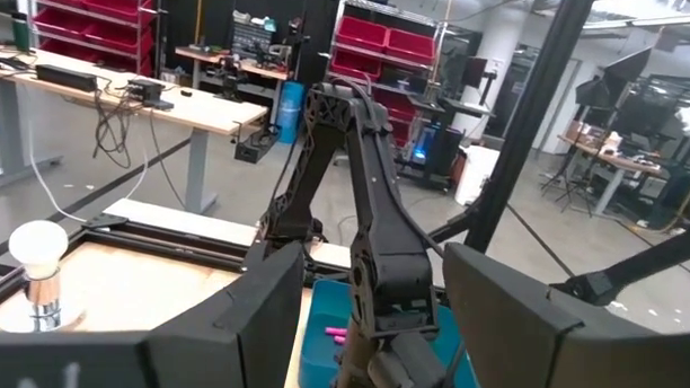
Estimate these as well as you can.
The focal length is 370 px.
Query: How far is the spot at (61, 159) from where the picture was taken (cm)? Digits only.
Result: 274.0
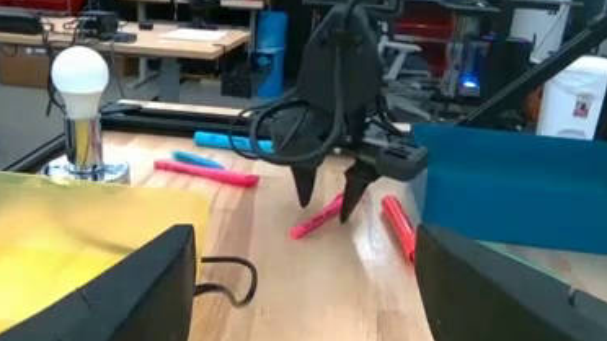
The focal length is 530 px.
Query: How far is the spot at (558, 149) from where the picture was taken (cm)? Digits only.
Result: 68.6
